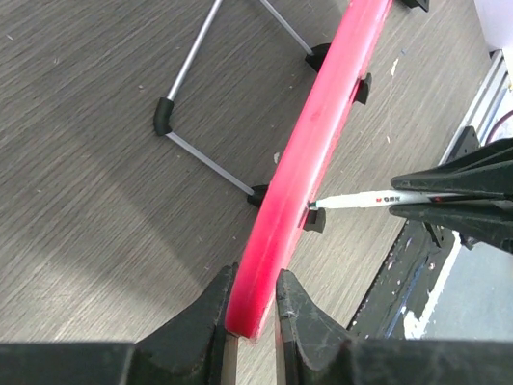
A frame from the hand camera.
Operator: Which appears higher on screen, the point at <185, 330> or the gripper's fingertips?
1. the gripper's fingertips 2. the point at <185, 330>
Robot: 1
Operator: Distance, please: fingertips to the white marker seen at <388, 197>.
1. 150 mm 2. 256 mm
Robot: 1
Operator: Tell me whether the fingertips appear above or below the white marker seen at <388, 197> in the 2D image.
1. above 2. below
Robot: 2
